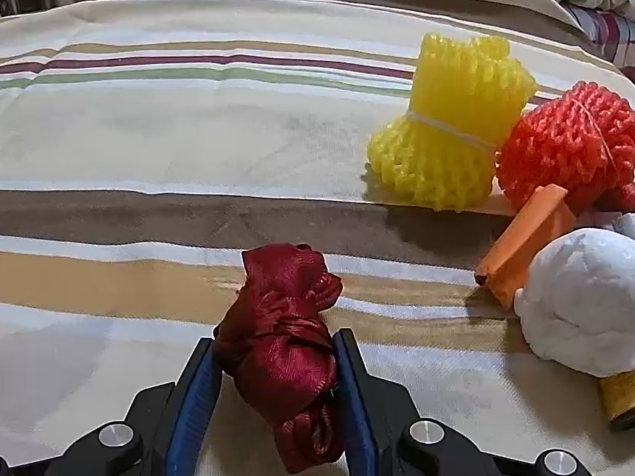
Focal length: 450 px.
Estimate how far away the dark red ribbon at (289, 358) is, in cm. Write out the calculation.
Physical size ≈ 2.8 cm
Opposite edges: (217, 358), (333, 358)
Size in the image = 333 − 217 = 116 px
Depth = focal length × physical size ÷ size in the image = 450 × 2.8 ÷ 116 = 10.9 cm
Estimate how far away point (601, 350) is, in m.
0.113
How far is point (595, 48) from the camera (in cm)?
33.5
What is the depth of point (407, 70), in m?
0.260
